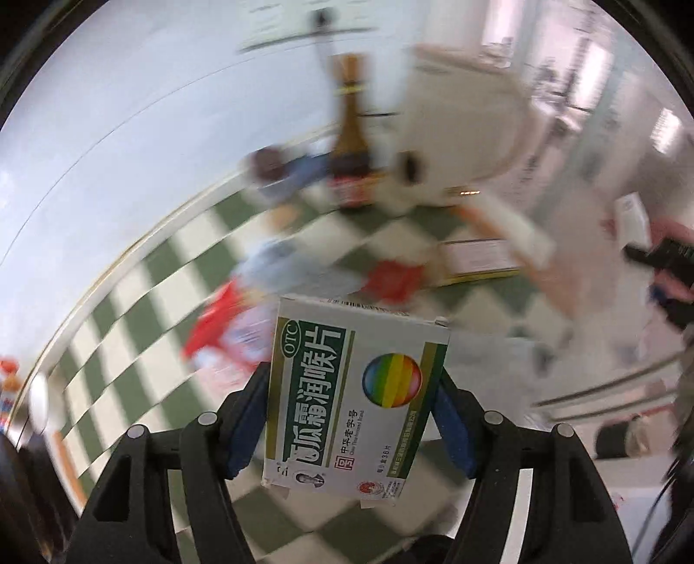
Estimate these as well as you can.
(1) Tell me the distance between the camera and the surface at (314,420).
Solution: 3.7 in or so.
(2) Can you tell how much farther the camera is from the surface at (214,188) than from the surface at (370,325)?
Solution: The surface at (214,188) is 11.9 in farther back.
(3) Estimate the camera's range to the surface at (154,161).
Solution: Around 10.8 in.
